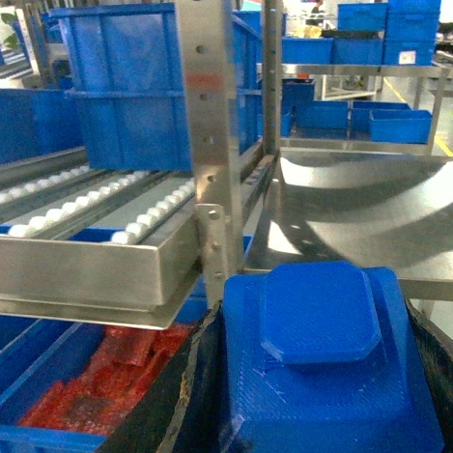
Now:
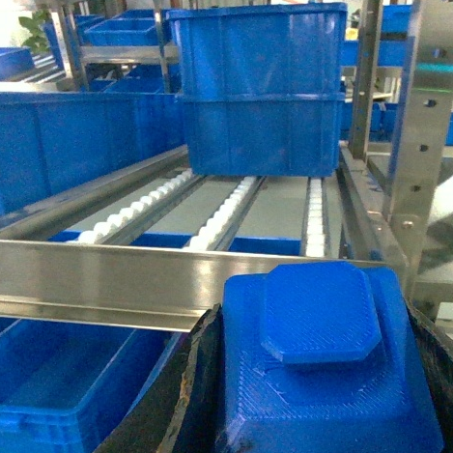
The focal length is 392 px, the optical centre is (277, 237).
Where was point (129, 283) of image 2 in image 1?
out of view
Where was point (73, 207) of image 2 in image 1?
out of view
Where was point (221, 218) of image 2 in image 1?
[71, 209]
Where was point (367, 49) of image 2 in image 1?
[274, 46]
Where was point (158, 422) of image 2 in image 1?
on the gripper
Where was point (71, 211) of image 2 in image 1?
out of view
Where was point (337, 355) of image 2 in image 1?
on the gripper
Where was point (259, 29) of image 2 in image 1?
[137, 27]
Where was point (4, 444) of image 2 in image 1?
out of view
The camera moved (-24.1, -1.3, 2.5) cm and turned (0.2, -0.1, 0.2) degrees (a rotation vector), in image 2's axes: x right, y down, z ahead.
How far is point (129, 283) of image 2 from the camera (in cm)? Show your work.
In image 1: out of view, so can't triangulate
Depth ≈ 42.5 cm
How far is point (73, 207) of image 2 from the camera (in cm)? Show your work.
In image 1: out of view, so can't triangulate
Depth ≈ 59.2 cm
